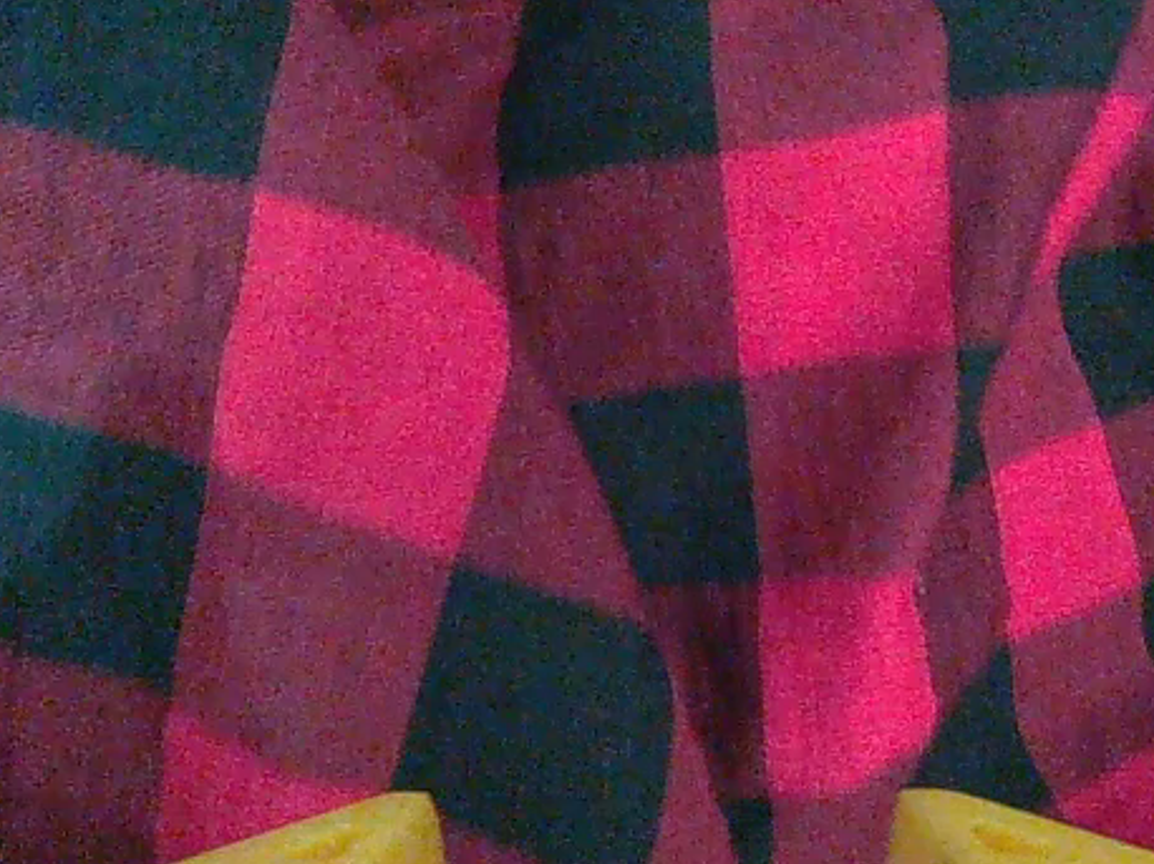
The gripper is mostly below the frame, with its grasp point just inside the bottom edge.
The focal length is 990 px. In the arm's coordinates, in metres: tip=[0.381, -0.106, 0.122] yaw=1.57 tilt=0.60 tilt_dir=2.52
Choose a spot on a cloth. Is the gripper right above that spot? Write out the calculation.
Cloth: pixel (666, 369)
Where the gripper would land: (515, 718)
Gap right in the image ≈ 0.032 m
Gap up in the image ≈ 0.057 m
Image right, in the arm's axes = (cos(yaw), sin(yaw)) = (cos(1.57), sin(1.57)) = (0.001, 1.000)
Image up, in the arm's axes = (-sin(yaw), cos(yaw)) = (-1.000, 0.001)
Move = gap right × image right + gap up × image up = 0.032 × (0.001, 1.000) + 0.057 × (-1.000, 0.001) = (-0.057, 0.032) m
Goal = tip + move = (0.381, -0.106) + (-0.057, 0.032) = (0.324, -0.074) m
Distance to move = √((-0.057)² + 0.032²) = 0.065 m
Lined up (within 0.02 m)? 0.065 ≥ 0.02, so no
